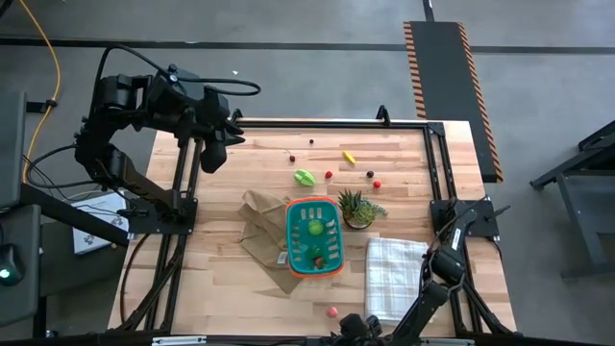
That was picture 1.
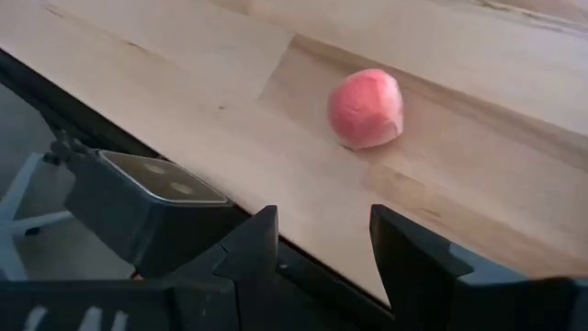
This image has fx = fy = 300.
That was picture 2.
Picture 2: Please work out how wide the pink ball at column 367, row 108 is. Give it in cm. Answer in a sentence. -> Edge to edge, the pink ball at column 367, row 108 spans 3.0 cm.
